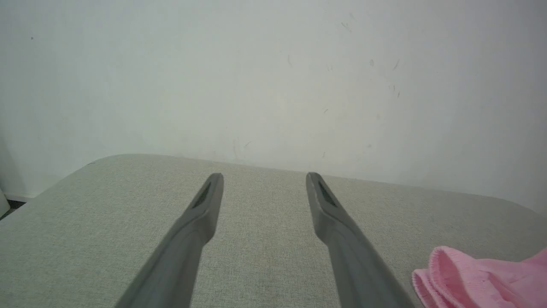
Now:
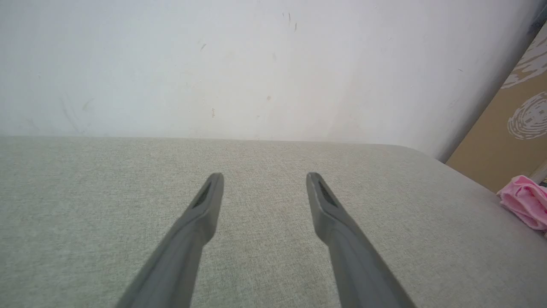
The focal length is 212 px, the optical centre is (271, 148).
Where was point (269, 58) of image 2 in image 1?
[372, 116]
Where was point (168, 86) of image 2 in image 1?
[297, 135]
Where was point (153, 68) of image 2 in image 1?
[290, 123]
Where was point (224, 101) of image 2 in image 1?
[333, 146]
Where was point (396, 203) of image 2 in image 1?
[482, 244]
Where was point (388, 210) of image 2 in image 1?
[473, 247]
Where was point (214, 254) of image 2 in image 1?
hidden
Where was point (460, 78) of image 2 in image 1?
out of view
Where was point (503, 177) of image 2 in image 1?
out of view
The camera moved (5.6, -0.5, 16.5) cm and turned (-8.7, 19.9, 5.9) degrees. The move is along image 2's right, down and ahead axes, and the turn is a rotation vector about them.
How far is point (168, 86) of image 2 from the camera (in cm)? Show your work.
Match in image 1: (297, 135)
Lens distortion: small
With the camera's turn undone = (297, 135) rotated by (8.7, -19.9, -5.9) degrees = (219, 102)
Parallax in x = 219 - 168 = 51 px
Pixels from centre = 219 - 271 = -52 px
Depth = (focal length * move right - pixels from centre * move ahead) / parallax = (212 * 5.6 - (-52) * 16.5) / 51 = (1187.2 - (-858)) / 51 = 2045.2 / 51 = 40.1 cm
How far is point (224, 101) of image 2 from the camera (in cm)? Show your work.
Match in image 1: (333, 146)
Lens distortion: small
With the camera's turn undone = (333, 146) rotated by (8.7, -19.9, -5.9) degrees = (256, 111)
Parallax in x = 256 - 224 = 32 px
Pixels from centre = 256 - 271 = -15 px
Depth = (focal length * move right - pixels from centre * move ahead) / parallax = (212 * 5.6 - (-15) * 16.5) / 32 = (1187.2 - (-247.5)) / 32 = 1434.7 / 32 = 44.8 cm
